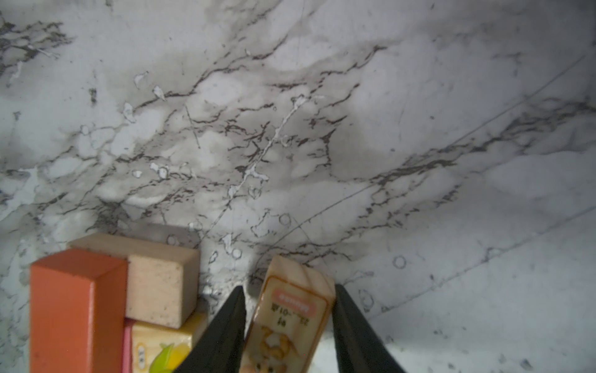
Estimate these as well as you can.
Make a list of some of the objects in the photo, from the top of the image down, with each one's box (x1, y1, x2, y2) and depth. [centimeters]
- orange block: [30, 249, 127, 373]; 8.1 cm
- yellow block: [132, 313, 207, 373]; 9.6 cm

